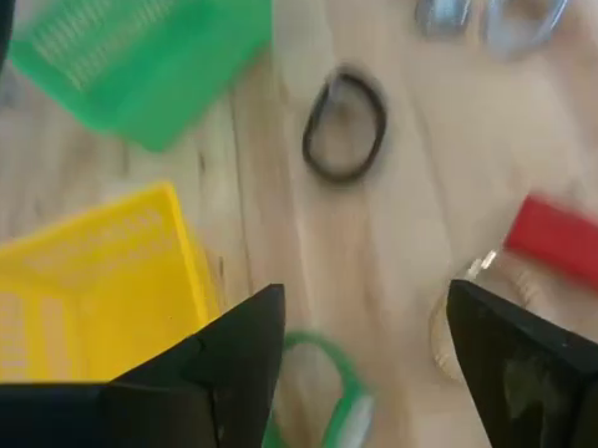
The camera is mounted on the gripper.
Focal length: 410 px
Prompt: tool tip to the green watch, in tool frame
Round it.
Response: Left 0.00 meters, then down 0.09 meters, then forward 0.04 meters.

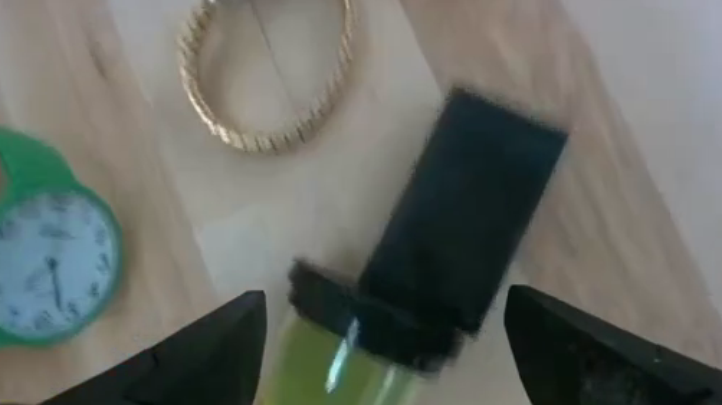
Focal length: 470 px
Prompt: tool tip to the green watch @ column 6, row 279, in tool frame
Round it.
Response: Left 0.09 meters, then up 0.00 meters, then forward 0.01 meters.

